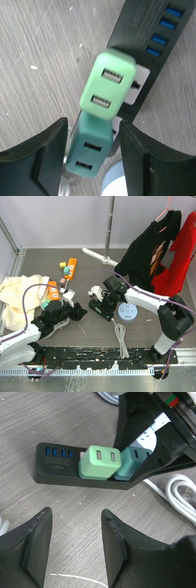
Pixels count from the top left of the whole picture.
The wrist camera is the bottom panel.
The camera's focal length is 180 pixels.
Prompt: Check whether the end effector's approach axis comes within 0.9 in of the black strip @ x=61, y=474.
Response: no

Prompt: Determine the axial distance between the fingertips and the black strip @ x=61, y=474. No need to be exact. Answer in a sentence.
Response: Along the gripper's pointing direction, the black strip @ x=61, y=474 lies ahead of the fingertips by 8 cm.

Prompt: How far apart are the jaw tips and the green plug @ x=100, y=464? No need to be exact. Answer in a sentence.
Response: The straight-line distance between the gripper tips and the green plug @ x=100, y=464 is 7 cm.

